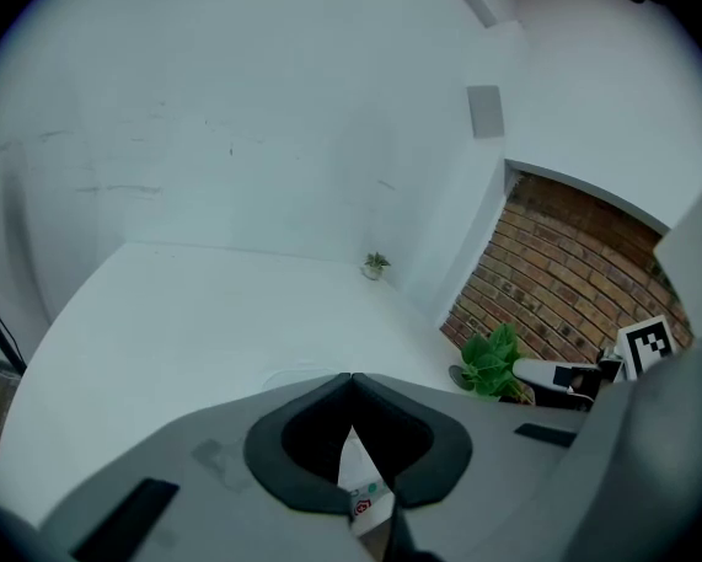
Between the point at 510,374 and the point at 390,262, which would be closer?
the point at 510,374

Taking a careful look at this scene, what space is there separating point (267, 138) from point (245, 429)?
523mm

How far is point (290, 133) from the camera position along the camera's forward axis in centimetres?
37.3

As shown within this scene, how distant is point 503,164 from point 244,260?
101.9 cm

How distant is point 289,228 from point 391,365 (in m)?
0.432

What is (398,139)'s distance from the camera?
0.502 metres

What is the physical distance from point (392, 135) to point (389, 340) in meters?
0.586

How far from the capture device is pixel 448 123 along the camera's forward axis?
53.7cm

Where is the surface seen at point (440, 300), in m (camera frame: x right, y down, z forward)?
(0.436, 0.095, 0.851)

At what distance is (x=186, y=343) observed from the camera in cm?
18.7

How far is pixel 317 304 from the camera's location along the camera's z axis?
1.249ft

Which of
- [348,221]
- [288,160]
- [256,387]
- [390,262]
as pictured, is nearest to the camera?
[256,387]

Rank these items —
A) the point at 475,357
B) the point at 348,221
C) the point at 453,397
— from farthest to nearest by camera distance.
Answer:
1. the point at 348,221
2. the point at 475,357
3. the point at 453,397

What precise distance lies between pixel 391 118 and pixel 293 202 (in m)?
0.396

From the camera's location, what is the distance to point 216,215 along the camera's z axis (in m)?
0.389

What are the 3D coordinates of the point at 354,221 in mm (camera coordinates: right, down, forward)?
(12, -192, 588)

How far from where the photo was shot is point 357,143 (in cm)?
45.7

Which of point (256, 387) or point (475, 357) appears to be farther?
point (475, 357)

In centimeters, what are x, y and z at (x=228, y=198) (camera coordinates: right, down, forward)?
(-30.0, -20.4, 38.4)

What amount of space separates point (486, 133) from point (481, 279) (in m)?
0.658

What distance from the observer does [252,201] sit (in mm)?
417

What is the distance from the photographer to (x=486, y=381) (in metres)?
0.277

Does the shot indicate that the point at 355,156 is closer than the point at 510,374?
No
